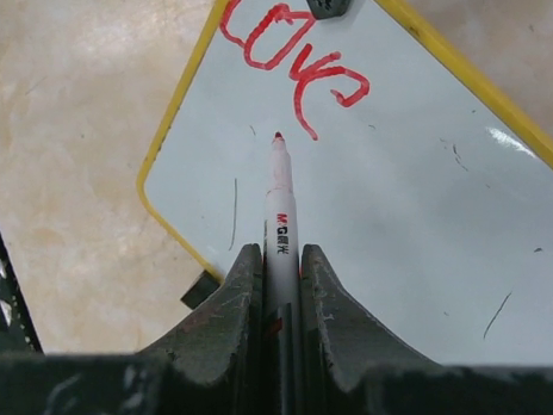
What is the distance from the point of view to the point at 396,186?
0.22 metres

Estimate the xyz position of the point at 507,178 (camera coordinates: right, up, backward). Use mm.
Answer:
(85, 11, -185)

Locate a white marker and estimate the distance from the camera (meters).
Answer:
(279, 198), 0.156 meters

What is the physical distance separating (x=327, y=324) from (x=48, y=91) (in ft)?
1.11

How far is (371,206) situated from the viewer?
232 mm

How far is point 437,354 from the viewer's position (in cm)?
25.6

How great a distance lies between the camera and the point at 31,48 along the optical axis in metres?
0.37

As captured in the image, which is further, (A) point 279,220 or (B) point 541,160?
(B) point 541,160

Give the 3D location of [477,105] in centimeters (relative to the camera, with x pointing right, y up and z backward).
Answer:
(7.0, 3.6, -17.6)

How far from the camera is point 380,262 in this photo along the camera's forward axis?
0.25 meters

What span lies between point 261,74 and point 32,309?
24.9 centimetres

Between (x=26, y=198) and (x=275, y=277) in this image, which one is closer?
(x=275, y=277)

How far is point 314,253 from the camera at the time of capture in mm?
134

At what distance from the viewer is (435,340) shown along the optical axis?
0.827 feet

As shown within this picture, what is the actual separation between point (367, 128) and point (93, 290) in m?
0.24

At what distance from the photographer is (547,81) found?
1.130 feet

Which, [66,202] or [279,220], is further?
[66,202]
